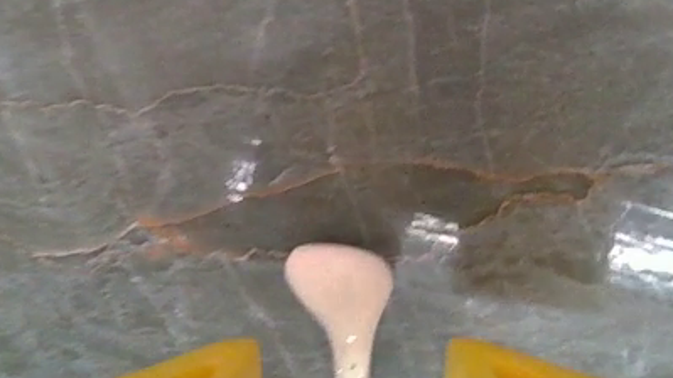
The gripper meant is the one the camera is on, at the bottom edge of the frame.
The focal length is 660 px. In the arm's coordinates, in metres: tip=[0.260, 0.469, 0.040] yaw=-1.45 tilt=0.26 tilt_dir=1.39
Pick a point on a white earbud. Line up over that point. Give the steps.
White earbud: pixel (339, 292)
Spot straight below the gripper: (367, 330)
Offset right in the picture ≈ -0.004 m
Offset up in the picture ≈ 0.007 m
Picture right, in the arm's axes = (cos(yaw), sin(yaw)) = (cos(-1.45), sin(-1.45)) = (0.121, -0.993)
Picture up, in the arm's axes = (-sin(yaw), cos(yaw)) = (0.993, 0.121)
Move = offset right × picture right + offset up × picture up = -0.004 × (0.121, -0.993) + 0.007 × (0.993, 0.121) = (0.006, 0.005) m
Goal = tip + move = (0.260, 0.469) + (0.006, 0.005) = (0.266, 0.474) m
Length of the move = √(0.006² + 0.005²) = 0.008 m
Lined up to begin with (within 0.02 m)? 0.008 < 0.02, so yes
